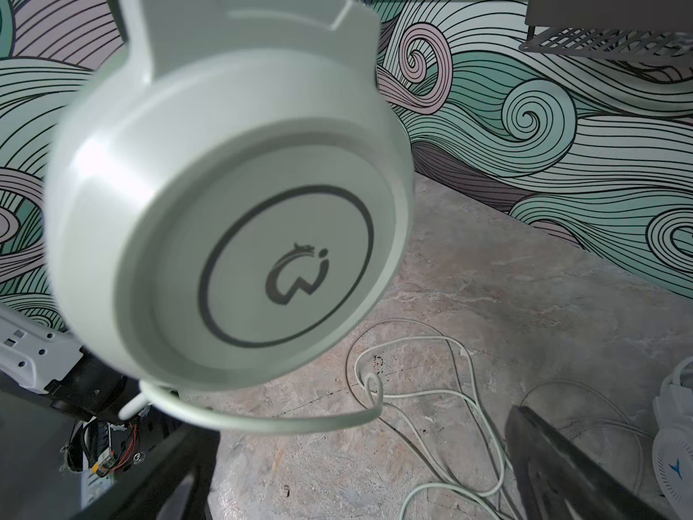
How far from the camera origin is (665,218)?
0.427 meters

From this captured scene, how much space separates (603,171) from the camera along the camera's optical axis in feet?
1.531

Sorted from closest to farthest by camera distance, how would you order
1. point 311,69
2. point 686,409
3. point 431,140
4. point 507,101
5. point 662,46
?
1. point 311,69
2. point 662,46
3. point 686,409
4. point 507,101
5. point 431,140

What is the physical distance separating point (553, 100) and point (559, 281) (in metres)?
0.293

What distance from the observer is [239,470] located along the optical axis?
0.416 meters

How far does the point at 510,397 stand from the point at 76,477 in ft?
2.098

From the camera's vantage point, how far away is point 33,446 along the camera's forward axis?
0.508 metres

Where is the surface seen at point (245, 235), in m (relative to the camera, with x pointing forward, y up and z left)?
(0.071, 0.005, 0.024)

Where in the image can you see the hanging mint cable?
(276, 420)

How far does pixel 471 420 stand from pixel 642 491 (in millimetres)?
182

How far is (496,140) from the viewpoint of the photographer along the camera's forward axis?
1.970ft

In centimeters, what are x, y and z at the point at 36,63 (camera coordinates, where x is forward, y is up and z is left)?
(48.6, 29.0, 48.7)

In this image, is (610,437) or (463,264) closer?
(610,437)

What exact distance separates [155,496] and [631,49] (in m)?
0.439

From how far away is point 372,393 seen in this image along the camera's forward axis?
444 mm

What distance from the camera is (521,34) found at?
1.534 ft

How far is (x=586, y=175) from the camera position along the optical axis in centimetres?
49.0

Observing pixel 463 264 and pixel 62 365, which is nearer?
pixel 62 365
